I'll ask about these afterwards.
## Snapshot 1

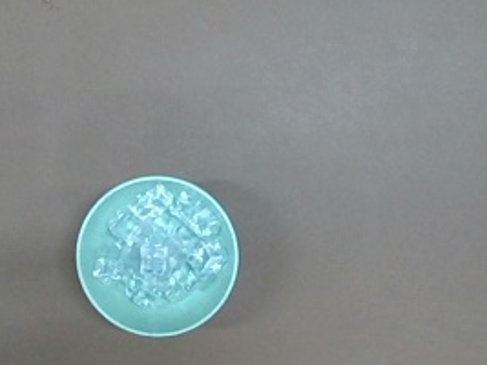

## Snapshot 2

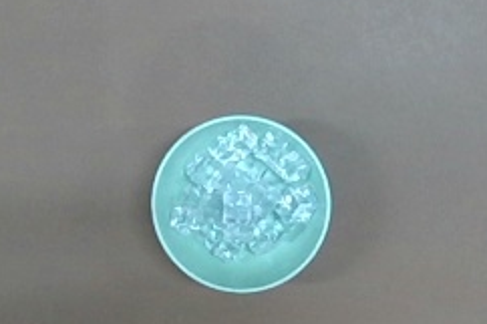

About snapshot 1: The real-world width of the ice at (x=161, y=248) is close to 0.098 m.
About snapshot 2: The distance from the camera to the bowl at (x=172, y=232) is 0.601 m.
